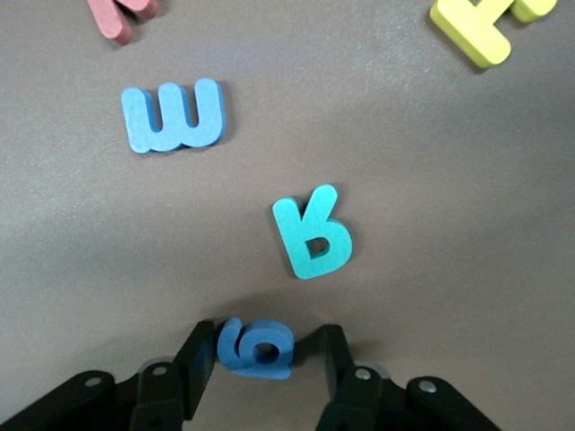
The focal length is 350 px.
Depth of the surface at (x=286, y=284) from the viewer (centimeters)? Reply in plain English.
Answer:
Looking through the camera, the surface at (x=286, y=284) is about 14.7 cm away.
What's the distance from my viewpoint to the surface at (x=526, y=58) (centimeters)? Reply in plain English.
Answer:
The estimated depth of the surface at (x=526, y=58) from the camera is 12.7 cm.
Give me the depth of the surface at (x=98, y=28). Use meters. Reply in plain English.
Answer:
The surface at (x=98, y=28) appears at a camera distance of 0.129 m.
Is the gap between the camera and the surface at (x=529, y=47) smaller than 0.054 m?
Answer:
no
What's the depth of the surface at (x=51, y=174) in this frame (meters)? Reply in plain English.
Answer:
Relative to the camera, the surface at (x=51, y=174) sits at a depth of 0.140 m.
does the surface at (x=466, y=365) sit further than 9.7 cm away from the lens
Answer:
yes
